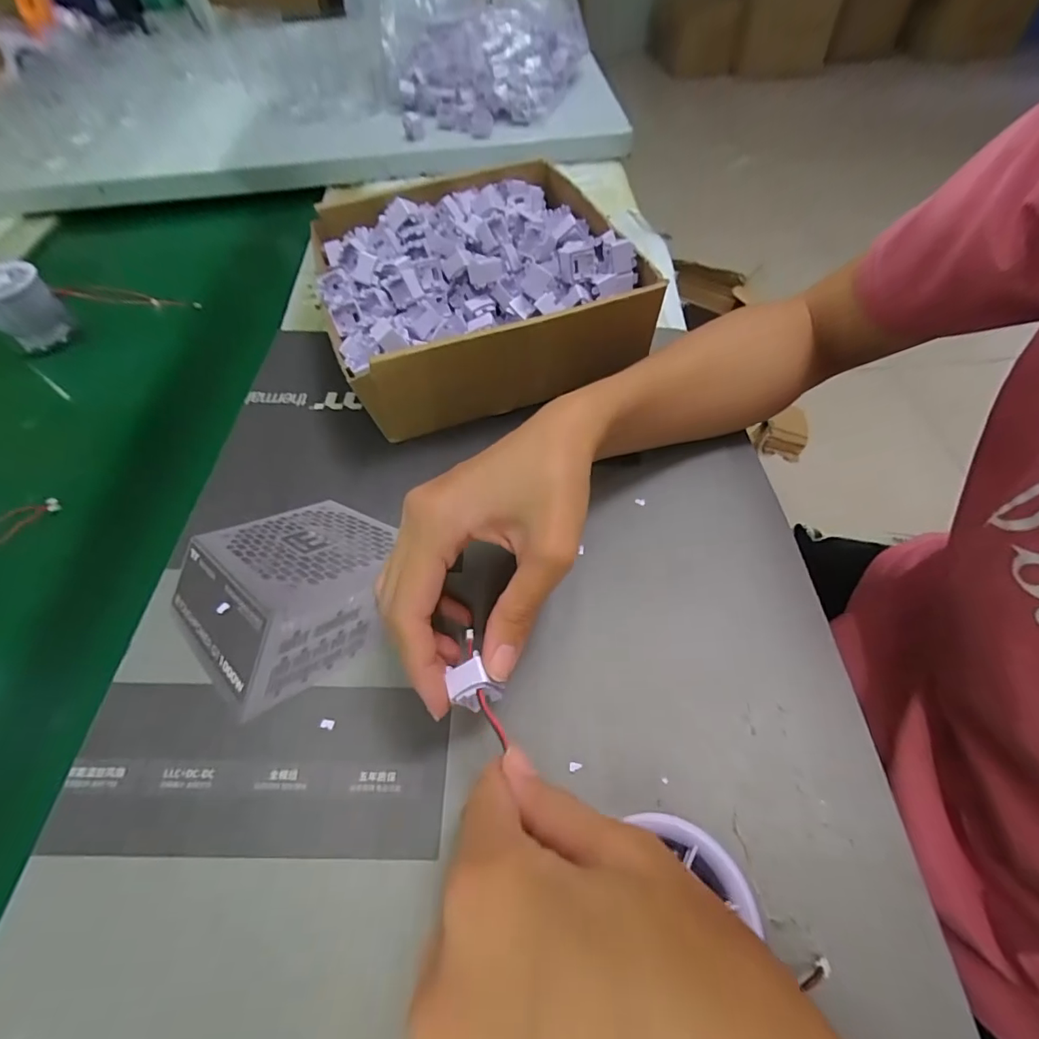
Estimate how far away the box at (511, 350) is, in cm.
36.8
